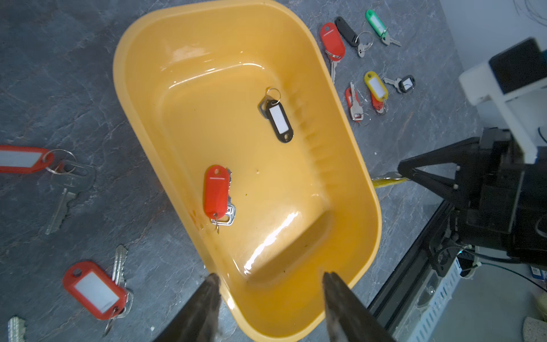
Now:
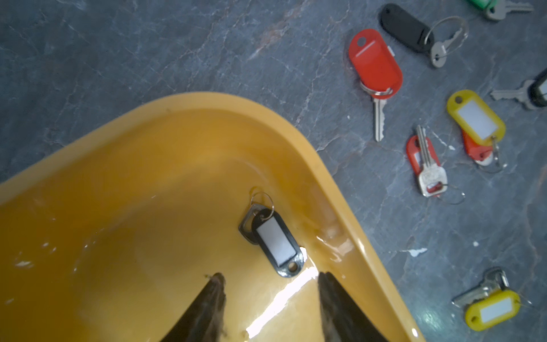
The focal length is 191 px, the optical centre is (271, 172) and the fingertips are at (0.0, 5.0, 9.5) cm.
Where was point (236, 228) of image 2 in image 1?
[257, 107]
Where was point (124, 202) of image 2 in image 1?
[194, 69]
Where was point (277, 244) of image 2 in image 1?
[280, 121]
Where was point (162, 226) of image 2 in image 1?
[212, 93]
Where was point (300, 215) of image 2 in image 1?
[296, 103]
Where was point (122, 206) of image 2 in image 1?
[192, 72]
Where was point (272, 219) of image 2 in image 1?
[278, 106]
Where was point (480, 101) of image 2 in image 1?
[378, 79]
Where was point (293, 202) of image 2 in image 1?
[293, 95]
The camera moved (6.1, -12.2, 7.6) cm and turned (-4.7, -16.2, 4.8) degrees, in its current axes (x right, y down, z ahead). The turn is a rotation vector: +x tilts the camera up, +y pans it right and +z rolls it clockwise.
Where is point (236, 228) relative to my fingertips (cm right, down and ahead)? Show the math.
Match in image 1: (257, 107)
Lens distortion: small, but non-square pixels can throw off triangulation
Depth ≈ 13.1 cm
Right of the camera ≈ -2.4 cm
Down from the camera ≈ 3.6 cm
Offset = (right, down, depth) - fingertips = (-2.4, 3.6, 13.1) - (0.0, 5.0, 9.5) = (-2.4, -1.4, 3.6) cm
Between the fingers? no
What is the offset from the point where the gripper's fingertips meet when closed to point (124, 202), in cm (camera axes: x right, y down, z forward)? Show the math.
Match in image 1: (194, 69)
Lens distortion: small, but non-square pixels can throw off triangulation
Depth ≈ 11.6 cm
Right of the camera = (x - centre x) · depth / focal length = (124 - 271) · 11.6 / 191 = -8.9 cm
Down from the camera = (y - centre y) · depth / focal length = (202 - 172) · 11.6 / 191 = 1.8 cm
Offset = (right, down, depth) - fingertips = (-8.9, 1.8, 11.6) - (0.0, 5.0, 9.5) = (-8.9, -3.2, 2.1) cm
Between the fingers? no
